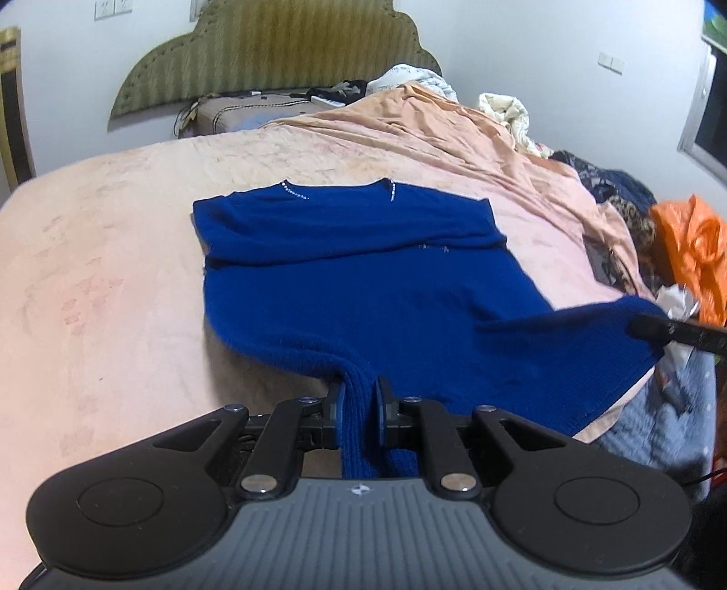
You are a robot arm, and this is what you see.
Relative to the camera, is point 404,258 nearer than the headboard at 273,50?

Yes.

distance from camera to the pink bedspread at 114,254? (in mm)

Around 361 millimeters.

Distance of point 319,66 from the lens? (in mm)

Around 1489 millimeters.

